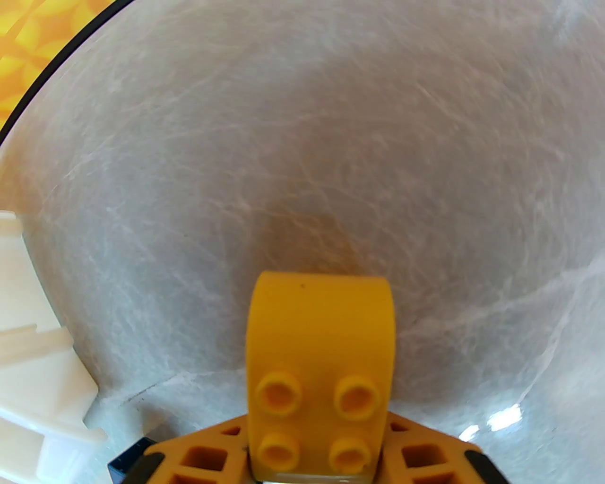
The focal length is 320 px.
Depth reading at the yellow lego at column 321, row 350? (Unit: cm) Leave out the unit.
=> 6.0
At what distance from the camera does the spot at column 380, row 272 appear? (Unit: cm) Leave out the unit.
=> 9.8
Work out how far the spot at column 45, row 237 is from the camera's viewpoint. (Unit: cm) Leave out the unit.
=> 13.2
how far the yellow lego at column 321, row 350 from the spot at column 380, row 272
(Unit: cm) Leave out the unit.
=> 4.6
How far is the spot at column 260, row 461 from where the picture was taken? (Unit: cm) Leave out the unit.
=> 6.0
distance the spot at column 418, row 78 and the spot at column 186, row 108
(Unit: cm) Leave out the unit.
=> 9.1
